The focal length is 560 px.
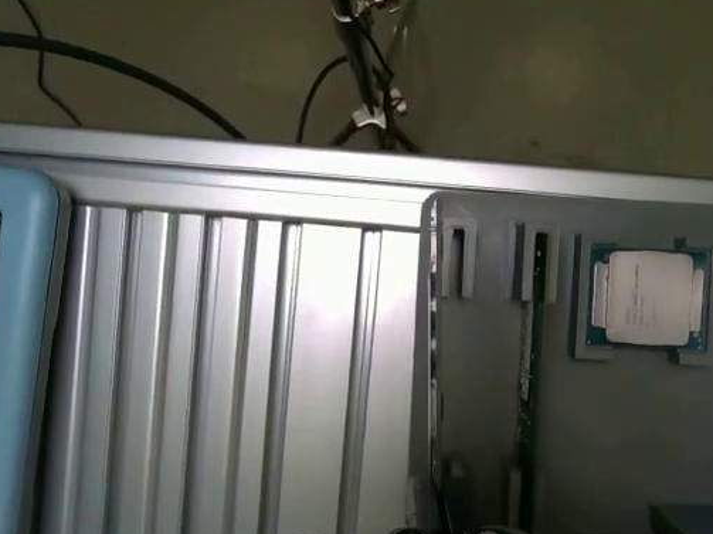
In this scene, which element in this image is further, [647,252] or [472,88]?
[472,88]

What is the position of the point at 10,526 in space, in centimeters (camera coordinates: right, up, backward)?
(-15.6, -11.7, -25.6)

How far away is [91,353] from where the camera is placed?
0.29 meters

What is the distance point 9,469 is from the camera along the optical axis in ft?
0.84

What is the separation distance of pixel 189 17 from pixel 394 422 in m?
1.13

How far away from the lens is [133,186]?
28.7 cm

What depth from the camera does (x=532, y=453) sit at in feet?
0.85

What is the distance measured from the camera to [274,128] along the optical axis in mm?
1147

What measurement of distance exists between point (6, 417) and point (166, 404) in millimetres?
67

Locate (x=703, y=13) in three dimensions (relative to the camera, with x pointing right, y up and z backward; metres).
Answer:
(0.700, 0.512, -1.087)

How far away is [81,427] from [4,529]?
53 millimetres

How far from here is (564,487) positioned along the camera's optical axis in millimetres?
258

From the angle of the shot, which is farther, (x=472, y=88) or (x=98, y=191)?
(x=472, y=88)

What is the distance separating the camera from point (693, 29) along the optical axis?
42.80 inches

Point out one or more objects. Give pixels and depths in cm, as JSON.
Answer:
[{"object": "grey holder", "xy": [621, 434], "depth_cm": 25.6}]

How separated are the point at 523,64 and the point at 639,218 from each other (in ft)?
3.14

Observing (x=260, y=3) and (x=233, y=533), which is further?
(x=260, y=3)

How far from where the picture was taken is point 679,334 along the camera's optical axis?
24.2 centimetres
